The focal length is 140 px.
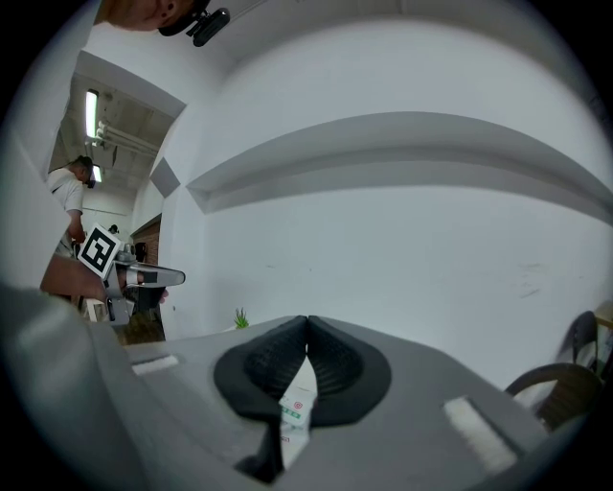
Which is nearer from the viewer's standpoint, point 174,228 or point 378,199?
point 378,199

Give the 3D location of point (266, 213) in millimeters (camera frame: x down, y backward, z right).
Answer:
(-144, -618, -184)

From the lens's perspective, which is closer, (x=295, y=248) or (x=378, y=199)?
(x=378, y=199)

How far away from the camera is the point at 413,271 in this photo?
0.388 m

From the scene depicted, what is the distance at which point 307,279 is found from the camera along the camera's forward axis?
522mm

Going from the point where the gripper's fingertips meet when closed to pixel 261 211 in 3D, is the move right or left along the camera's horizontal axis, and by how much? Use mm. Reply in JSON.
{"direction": "left", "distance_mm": 209}

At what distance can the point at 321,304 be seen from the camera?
0.495m

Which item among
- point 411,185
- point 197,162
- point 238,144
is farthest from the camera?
point 197,162

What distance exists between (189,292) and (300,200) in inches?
34.59

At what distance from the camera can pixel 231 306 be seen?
0.679 m

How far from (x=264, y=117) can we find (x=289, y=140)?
0.194m

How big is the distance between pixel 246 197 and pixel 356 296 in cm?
67.1

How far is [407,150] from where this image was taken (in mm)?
404

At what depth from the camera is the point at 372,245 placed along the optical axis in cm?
44.5

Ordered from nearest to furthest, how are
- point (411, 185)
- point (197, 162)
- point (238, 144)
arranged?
point (411, 185) < point (238, 144) < point (197, 162)

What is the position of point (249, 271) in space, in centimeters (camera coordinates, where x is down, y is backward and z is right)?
(12.0, -63.8, -27.3)

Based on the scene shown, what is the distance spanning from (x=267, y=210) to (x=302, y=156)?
27.2 centimetres

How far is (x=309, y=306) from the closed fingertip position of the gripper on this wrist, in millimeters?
440

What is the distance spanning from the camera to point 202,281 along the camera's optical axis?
0.809 metres

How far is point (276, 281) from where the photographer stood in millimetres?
575

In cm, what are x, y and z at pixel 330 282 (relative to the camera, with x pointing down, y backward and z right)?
(12.6, -48.9, 7.8)

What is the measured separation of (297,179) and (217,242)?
0.570 metres

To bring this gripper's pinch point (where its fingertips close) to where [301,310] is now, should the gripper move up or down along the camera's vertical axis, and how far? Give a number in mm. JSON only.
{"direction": "down", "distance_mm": 192}

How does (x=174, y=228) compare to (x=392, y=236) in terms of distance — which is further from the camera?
(x=174, y=228)

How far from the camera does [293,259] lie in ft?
1.809

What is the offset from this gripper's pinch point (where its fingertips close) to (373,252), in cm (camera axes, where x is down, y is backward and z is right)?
(-3.1, -33.6, 21.5)

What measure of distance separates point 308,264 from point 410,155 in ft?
1.782
